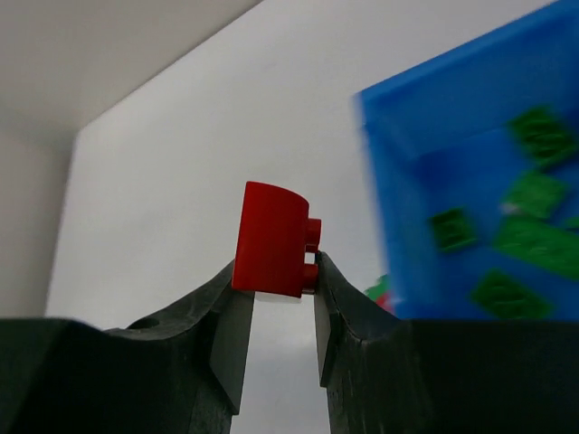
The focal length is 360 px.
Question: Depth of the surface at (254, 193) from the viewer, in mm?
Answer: I'd say 109 millimetres.

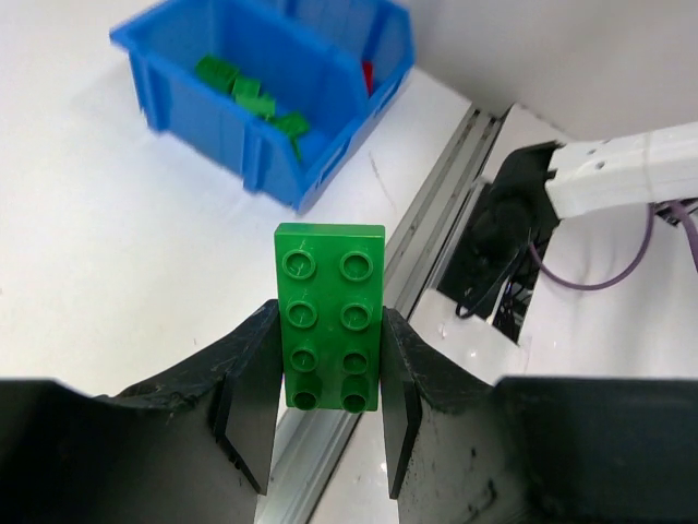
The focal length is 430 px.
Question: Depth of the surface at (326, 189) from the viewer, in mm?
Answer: I'd say 535 millimetres.

